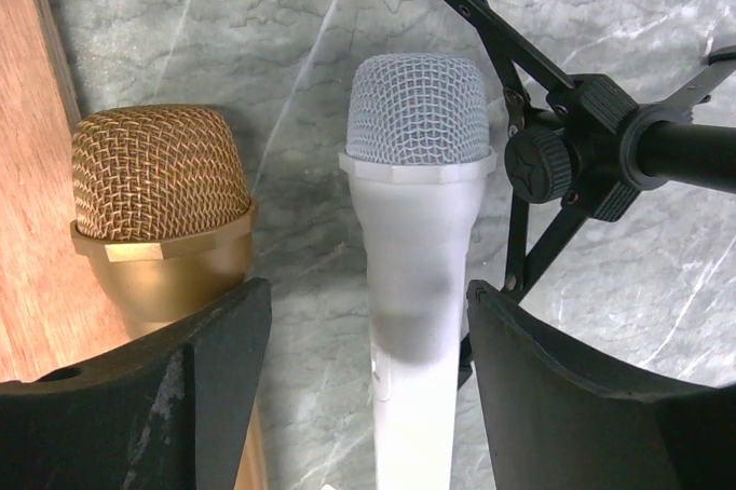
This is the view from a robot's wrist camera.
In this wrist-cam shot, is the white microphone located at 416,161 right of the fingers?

yes

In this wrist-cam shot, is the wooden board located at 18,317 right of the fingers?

no

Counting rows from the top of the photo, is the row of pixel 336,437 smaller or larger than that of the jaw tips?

larger

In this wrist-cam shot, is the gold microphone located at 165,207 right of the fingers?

no

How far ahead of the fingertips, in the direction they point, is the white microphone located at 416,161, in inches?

0.5 inches

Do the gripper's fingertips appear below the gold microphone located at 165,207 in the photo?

yes

